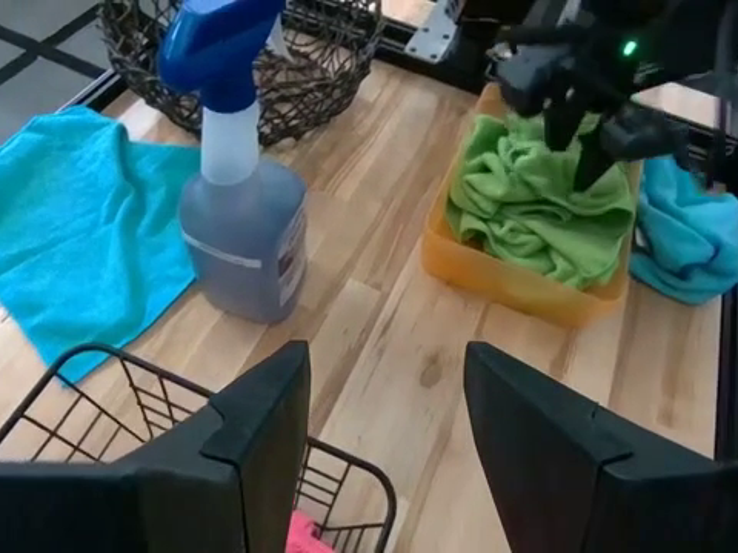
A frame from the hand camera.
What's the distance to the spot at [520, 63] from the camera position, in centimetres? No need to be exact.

40 cm

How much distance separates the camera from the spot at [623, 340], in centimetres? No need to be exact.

50 cm

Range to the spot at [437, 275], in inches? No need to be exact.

20 in

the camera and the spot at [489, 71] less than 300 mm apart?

Nope

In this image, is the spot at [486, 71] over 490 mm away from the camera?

Yep

